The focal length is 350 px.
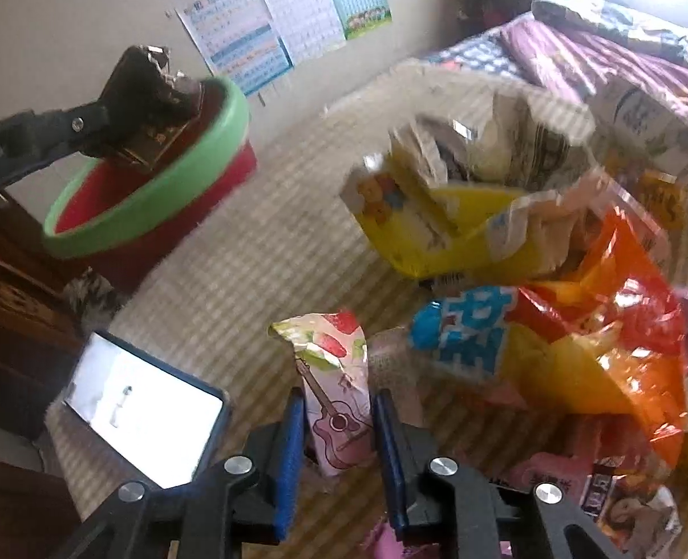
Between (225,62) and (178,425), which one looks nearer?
(178,425)

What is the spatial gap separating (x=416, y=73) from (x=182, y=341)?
1.134 feet

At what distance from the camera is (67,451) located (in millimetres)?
186

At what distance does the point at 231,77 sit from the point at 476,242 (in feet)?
5.376

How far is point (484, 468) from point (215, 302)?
187 mm

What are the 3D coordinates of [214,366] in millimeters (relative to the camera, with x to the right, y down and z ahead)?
(-78, 51, 196)

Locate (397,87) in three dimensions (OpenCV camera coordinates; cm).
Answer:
(5.5, -19.8, 31.9)

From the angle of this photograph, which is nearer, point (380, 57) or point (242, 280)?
point (242, 280)

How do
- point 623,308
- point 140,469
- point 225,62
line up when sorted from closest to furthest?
point 623,308 < point 140,469 < point 225,62

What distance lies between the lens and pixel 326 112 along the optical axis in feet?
1.013

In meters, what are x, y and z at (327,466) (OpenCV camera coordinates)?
(-0.005, 0.060, 0.102)

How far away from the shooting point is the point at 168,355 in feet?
0.689

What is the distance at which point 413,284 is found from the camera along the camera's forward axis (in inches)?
7.54

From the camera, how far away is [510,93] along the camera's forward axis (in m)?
0.157

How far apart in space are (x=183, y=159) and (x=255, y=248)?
0.297 feet

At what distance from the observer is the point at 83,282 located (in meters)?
0.897

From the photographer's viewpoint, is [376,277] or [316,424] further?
[376,277]

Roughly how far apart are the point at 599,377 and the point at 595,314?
0.029 m

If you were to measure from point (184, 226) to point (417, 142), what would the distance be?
0.650 ft

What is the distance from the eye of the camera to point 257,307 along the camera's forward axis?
21.0cm

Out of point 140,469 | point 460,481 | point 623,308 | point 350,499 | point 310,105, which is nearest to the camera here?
point 460,481

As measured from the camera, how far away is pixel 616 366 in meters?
0.085

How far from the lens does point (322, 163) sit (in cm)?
27.2
